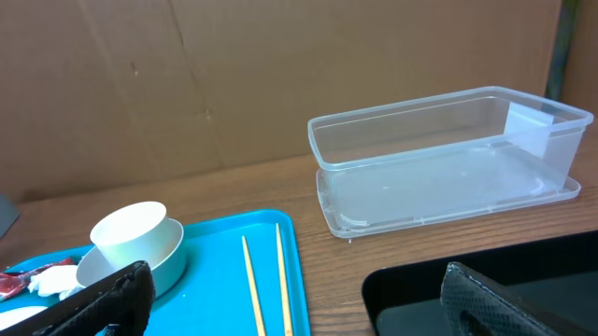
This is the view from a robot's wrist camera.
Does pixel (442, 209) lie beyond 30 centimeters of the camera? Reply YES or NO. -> YES
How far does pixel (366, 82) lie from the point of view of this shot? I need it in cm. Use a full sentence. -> The estimated depth of pixel (366, 82) from the camera is 58 centimeters.
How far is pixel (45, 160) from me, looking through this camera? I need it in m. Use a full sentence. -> The estimated depth of pixel (45, 160) from the camera is 0.62 meters.
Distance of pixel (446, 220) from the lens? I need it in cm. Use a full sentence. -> Relative to the camera, pixel (446, 220) sits at a depth of 38 centimeters.
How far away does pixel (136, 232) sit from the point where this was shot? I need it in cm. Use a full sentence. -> Seen from the camera, pixel (136, 232) lies at a depth of 34 centimeters.
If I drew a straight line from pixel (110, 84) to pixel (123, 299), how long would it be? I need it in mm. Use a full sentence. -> Pixel (110, 84) and pixel (123, 299) sit about 593 millimeters from each other.
